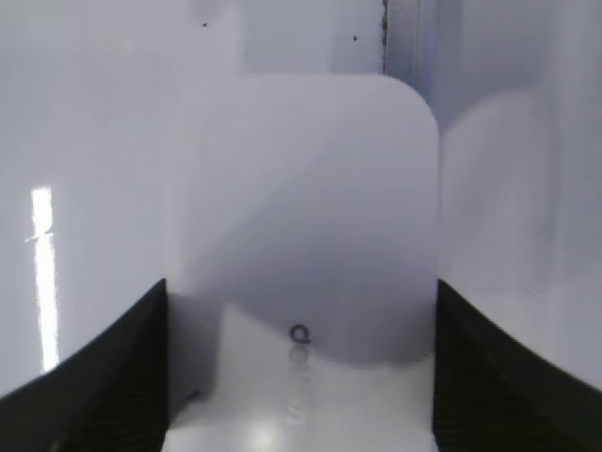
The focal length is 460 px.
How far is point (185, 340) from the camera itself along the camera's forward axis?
0.10m

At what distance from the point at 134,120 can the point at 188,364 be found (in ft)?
0.37

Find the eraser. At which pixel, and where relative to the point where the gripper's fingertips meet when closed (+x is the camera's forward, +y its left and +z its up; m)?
[301, 217], offset (-0.017, -0.001, 0.024)

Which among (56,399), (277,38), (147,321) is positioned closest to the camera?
(56,399)

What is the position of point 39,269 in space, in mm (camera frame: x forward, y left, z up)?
(194, 110, -25)

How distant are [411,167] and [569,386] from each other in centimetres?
5.2

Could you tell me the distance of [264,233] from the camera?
0.342 feet

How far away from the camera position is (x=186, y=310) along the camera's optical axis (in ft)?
0.34

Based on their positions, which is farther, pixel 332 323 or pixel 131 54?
pixel 131 54

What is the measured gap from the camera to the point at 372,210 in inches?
4.10

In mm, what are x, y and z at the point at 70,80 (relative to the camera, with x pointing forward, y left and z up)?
(183, 92, 50)

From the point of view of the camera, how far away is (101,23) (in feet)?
0.59

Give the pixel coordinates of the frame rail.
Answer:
[400, 39]

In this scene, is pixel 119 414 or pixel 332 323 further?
pixel 332 323

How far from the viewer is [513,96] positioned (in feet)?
0.58

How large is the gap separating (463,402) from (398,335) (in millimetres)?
21

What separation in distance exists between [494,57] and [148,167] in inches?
5.51

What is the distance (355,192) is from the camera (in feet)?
0.34

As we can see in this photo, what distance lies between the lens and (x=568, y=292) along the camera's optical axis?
184mm
